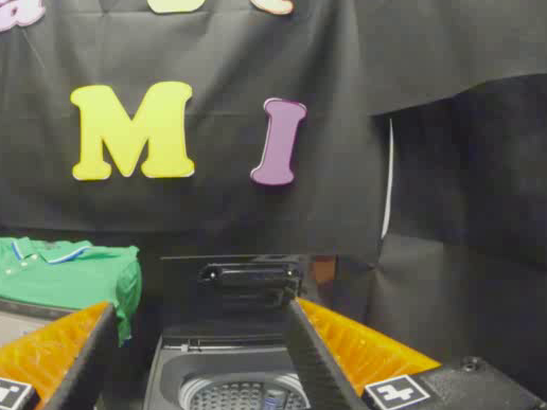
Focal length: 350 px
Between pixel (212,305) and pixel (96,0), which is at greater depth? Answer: pixel (96,0)
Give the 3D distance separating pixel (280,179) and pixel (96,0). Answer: 92.3 cm
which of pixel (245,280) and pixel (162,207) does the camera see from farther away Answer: pixel (162,207)
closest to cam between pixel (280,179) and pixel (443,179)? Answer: pixel (443,179)
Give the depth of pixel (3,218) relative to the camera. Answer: 88.2 cm
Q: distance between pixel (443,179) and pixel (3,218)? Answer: 134.1 cm
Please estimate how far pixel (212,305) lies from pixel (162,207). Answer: 45.9 cm
